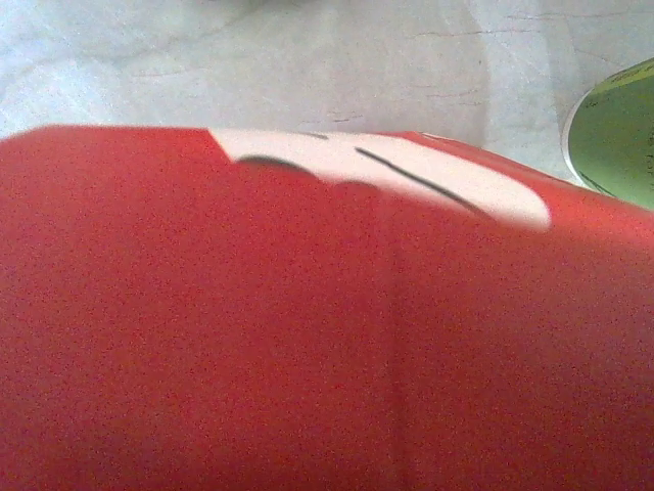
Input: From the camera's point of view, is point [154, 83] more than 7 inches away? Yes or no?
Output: yes
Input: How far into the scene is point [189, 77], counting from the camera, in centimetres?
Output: The depth is 23.4 centimetres.
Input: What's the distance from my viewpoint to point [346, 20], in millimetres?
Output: That's 218 millimetres.
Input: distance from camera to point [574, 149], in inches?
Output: Depth: 8.1 inches.
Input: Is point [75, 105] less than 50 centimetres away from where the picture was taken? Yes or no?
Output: yes
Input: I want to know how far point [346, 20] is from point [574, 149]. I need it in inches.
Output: Roughly 5.5 inches.
